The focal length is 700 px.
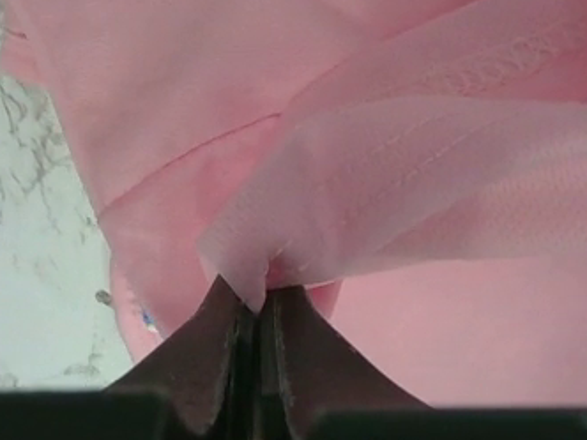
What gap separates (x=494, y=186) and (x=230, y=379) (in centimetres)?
8.9

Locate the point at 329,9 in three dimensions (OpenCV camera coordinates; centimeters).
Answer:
(0.9, -5.4, 17.6)

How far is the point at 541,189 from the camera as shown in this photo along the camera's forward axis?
152mm

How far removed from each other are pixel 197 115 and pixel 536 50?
9.0cm

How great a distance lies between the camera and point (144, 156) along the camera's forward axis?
0.661ft

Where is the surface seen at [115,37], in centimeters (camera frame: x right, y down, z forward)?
(-5.0, -5.2, 19.2)

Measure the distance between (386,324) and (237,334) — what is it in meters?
0.118

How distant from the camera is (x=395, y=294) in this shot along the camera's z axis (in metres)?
0.205

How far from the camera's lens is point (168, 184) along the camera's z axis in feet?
0.668

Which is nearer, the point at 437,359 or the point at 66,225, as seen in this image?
the point at 437,359

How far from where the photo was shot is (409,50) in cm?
16.8

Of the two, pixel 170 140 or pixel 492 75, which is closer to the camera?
pixel 492 75

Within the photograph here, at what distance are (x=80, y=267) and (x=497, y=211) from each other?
0.151m

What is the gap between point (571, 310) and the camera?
0.195 m

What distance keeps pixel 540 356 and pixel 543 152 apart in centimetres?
7.9

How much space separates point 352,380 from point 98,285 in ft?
0.593

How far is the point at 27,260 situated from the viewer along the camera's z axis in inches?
9.86

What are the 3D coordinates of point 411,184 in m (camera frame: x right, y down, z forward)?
(0.025, -0.008, 0.150)

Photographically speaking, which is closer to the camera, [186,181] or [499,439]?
[499,439]

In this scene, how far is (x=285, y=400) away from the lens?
7.5 cm

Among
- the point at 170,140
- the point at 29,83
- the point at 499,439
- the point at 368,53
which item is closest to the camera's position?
the point at 499,439

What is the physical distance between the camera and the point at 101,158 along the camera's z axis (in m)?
0.206

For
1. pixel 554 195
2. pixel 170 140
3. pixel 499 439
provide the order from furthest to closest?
1. pixel 170 140
2. pixel 554 195
3. pixel 499 439
